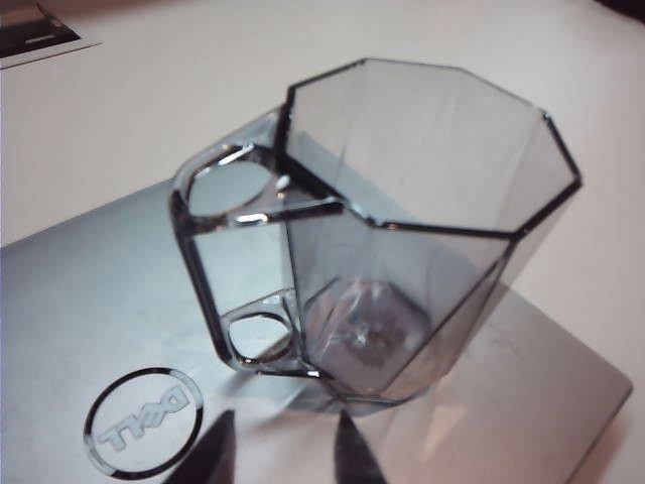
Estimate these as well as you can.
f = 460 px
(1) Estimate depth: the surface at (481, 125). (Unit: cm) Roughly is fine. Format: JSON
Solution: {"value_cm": 14}
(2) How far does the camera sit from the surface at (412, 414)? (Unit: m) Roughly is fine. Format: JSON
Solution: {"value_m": 0.17}
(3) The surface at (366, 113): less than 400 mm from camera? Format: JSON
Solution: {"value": true}
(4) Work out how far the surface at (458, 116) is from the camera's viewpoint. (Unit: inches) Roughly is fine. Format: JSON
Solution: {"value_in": 6}
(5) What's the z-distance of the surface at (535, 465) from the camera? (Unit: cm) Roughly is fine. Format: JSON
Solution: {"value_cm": 17}
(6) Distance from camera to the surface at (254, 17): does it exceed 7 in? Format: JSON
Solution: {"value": true}
